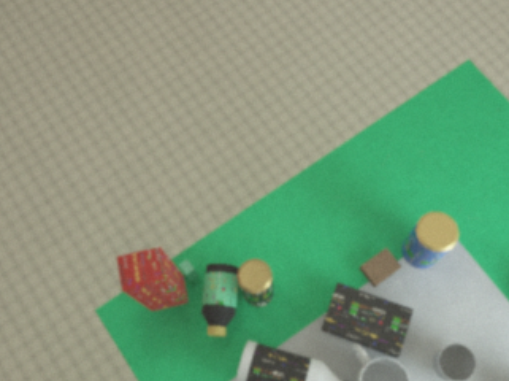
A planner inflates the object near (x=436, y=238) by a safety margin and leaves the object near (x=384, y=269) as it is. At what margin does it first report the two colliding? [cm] 1.6
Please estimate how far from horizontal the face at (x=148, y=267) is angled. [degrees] 0
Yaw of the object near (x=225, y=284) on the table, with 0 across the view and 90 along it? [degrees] 86
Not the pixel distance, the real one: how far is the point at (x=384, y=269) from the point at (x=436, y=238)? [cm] 12.4
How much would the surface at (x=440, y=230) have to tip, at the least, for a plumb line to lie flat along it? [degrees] 90
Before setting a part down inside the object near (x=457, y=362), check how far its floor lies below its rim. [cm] 4.2
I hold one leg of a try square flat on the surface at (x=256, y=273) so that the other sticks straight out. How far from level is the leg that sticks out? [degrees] 90
